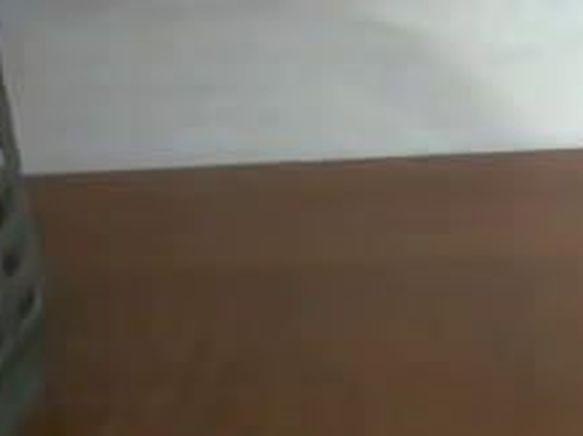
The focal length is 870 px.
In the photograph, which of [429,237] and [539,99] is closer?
[429,237]

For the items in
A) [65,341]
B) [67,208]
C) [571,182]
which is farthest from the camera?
[67,208]

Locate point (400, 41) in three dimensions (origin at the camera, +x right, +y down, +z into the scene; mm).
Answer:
(77, -123, 607)

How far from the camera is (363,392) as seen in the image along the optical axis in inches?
15.43

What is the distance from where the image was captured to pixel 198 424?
0.394 metres

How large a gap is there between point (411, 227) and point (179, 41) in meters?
0.228

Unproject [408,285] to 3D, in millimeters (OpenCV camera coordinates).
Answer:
(64, 37, 471)

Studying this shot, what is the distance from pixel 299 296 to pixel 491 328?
0.111 m

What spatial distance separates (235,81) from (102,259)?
0.562ft

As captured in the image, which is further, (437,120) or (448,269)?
(437,120)

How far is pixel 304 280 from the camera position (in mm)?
496

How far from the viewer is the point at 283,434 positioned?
37.5 cm

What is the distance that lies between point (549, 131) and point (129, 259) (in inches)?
11.79

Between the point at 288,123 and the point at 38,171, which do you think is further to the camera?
the point at 38,171

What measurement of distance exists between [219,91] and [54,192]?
13.8 cm

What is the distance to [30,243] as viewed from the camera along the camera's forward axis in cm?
40.9

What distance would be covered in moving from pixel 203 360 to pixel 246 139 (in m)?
0.262

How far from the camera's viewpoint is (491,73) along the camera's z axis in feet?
1.970

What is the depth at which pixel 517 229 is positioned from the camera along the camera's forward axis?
508 mm

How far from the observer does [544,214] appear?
0.520 m

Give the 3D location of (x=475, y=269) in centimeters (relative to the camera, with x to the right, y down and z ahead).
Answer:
(10.2, 2.9, 47.4)

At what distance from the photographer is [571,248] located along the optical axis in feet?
1.566

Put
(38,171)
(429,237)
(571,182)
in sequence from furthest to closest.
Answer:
(38,171), (571,182), (429,237)
